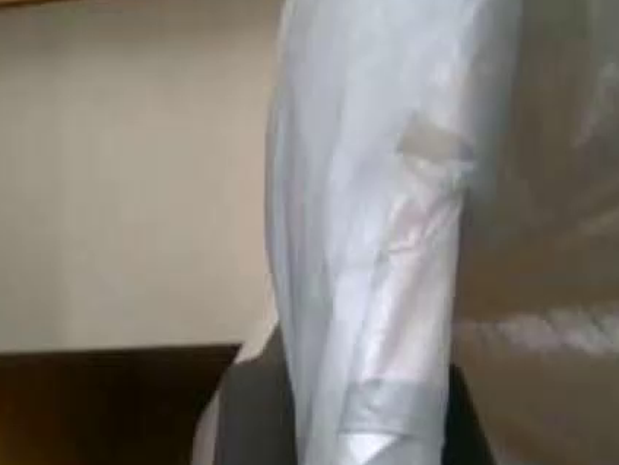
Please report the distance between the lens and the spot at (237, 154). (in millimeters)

Around 359 mm.

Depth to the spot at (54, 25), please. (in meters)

0.345 m.

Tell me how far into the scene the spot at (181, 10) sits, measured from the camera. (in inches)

Approximately 13.3 in.

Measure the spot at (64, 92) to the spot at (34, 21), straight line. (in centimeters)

About 2.9 cm apart.

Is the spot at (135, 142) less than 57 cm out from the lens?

yes

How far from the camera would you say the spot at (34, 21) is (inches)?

That's 13.6 in.

